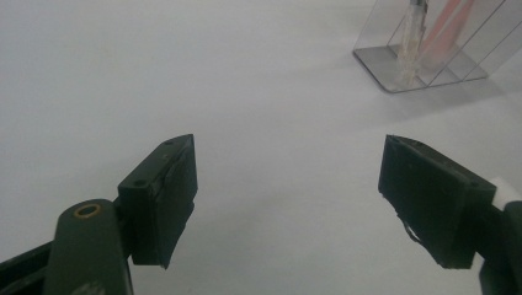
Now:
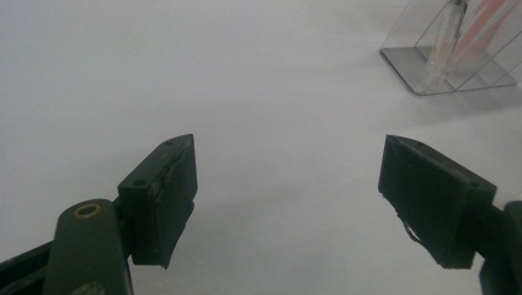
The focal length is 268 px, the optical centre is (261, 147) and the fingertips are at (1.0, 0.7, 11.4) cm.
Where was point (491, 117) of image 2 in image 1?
[465, 110]
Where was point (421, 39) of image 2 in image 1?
[393, 38]
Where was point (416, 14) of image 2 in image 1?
[383, 14]
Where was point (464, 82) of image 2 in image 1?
[435, 78]
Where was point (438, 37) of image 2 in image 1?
[404, 36]
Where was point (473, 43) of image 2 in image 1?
[435, 40]
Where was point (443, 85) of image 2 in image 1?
[415, 81]
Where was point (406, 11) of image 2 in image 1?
[374, 12]
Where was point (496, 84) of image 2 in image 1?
[468, 77]
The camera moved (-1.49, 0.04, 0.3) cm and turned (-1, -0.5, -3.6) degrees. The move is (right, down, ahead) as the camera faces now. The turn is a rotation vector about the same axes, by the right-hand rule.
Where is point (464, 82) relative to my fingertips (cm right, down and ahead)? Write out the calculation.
Same point in image 1: (435, 78)
Lens distortion: small
With the camera's turn undone = (435, 78) rotated by (1, 0.5, 3.6) degrees = (443, 84)
Disparity in x = 443 - 464 = -21 px
Pixels from centre = 443 - 261 = 182 px
Depth = (focal length · move right - pixels from centre · move ahead) / disparity = (268 · (-1.49) - 182 · 0.3) / (-21) = (-399.32 - 54.6) / (-21) = -453.92 / (-21) = 21.6 cm
Right of the camera ≈ 16.6 cm
Down from the camera ≈ -5.3 cm
From the fingertips = (right, down, depth) - fingertips = (16.6, -5.3, 21.6) - (1.0, 0.7, 11.4) = (15.6, -6.0, 10.2) cm
If I closed now, would that point be between the fingertips? no
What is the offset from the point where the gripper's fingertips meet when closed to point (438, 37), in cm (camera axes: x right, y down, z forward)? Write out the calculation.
Same point in image 1: (404, 36)
Lens distortion: small
With the camera's turn undone = (404, 36) rotated by (1, 0.5, 3.6) degrees = (415, 39)
Disparity in x = 415 - 438 = -23 px
Pixels from centre = 415 - 261 = 154 px
Depth = (focal length · move right - pixels from centre · move ahead) / disparity = (268 · (-1.49) - 154 · 0.3) / (-23) = (-399.32 - 46.2) / (-23) = -445.52 / (-23) = 19.4 cm
Right of the camera ≈ 13.1 cm
Down from the camera ≈ -8.0 cm
From the fingertips = (right, down, depth) - fingertips = (13.1, -8.0, 19.4) - (1.0, 0.7, 11.4) = (12.1, -8.7, 8.0) cm
If I closed now, would that point be between the fingertips? no
